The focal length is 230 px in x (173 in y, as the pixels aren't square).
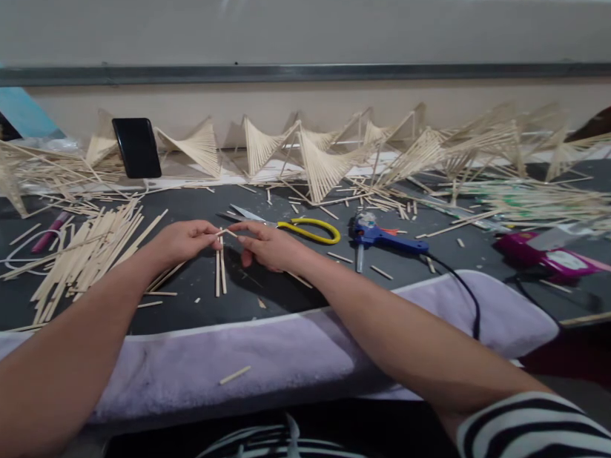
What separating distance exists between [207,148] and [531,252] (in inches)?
25.24

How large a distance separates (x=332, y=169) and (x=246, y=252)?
290 millimetres

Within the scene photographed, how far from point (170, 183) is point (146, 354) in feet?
1.441

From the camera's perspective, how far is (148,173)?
442 mm

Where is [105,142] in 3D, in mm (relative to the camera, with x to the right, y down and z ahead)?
(-454, -262, 428)

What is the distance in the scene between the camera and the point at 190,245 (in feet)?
0.910

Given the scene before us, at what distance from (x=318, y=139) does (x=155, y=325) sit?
0.625 meters

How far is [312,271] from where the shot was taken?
29.6 cm

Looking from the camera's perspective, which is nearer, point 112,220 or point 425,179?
point 112,220

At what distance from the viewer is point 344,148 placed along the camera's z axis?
77.1 centimetres

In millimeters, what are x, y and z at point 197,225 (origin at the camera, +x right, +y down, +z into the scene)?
(-151, -6, 304)

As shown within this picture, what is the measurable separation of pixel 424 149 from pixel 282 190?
32.6cm

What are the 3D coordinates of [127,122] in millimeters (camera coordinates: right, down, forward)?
(-356, -286, 383)

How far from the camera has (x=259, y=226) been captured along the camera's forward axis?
1.074 feet

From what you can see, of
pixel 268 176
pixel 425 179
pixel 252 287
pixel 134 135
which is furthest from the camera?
pixel 425 179

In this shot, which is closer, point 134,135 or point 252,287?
point 252,287

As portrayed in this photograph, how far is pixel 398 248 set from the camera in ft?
1.471

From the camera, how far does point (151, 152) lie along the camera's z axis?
1.394ft

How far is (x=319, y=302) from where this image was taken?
33.8 centimetres

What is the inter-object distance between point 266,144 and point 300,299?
44.8 cm

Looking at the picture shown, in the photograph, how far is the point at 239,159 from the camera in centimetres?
60.2

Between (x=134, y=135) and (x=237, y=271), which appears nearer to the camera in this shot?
(x=237, y=271)

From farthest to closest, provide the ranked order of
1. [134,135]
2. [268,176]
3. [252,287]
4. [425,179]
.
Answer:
[425,179] > [268,176] > [134,135] > [252,287]
